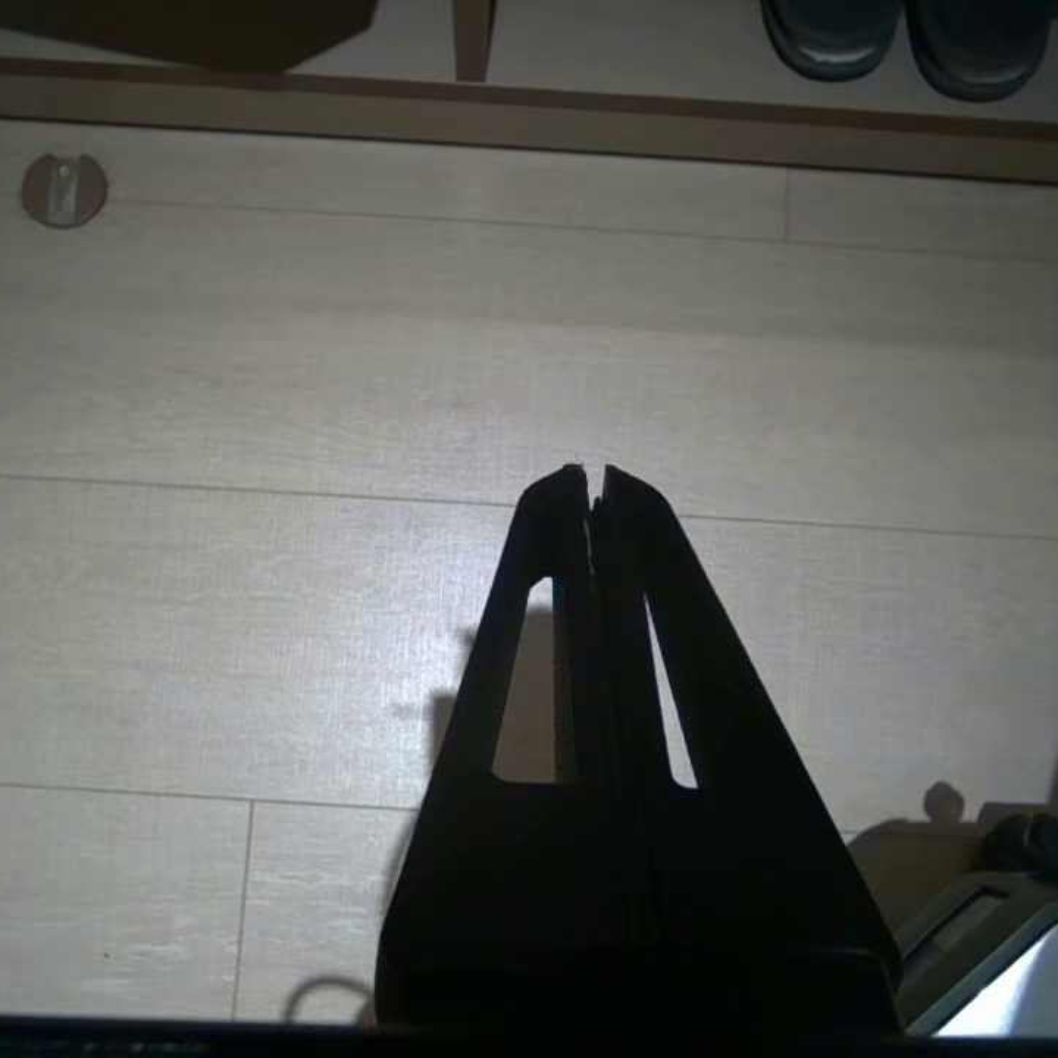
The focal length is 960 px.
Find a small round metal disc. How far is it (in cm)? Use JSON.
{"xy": [63, 185], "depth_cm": 65.0}
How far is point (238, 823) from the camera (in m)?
0.599
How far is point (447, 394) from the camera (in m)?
0.639
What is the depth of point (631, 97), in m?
0.594
